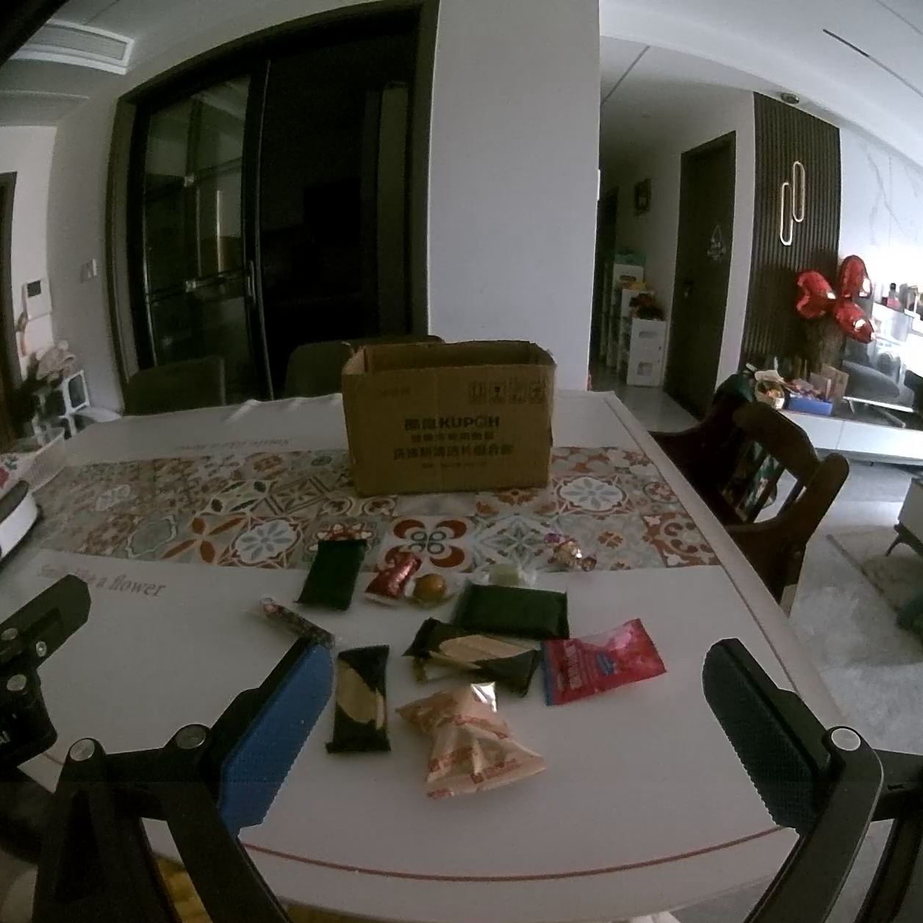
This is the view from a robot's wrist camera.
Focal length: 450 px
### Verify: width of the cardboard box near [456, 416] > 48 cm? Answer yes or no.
no

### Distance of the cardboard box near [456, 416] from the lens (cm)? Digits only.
47

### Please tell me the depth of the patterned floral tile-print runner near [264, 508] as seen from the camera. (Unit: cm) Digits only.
48

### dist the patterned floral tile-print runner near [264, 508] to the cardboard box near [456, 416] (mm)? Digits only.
259

